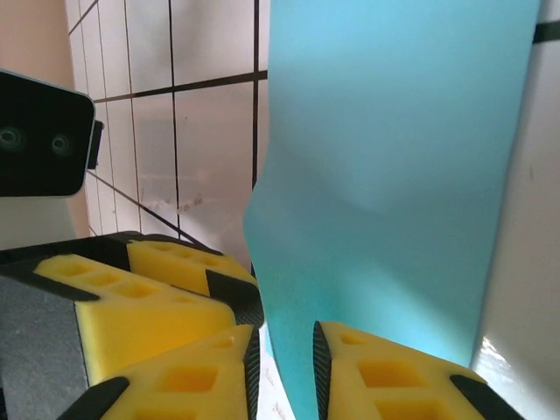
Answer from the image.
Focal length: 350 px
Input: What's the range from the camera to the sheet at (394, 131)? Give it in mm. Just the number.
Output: 105
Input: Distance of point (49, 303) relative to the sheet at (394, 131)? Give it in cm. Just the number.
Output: 10.7
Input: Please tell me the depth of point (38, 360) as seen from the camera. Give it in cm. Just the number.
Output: 9.1
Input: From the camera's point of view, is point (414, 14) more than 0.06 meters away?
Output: yes
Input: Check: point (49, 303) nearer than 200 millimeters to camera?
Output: yes
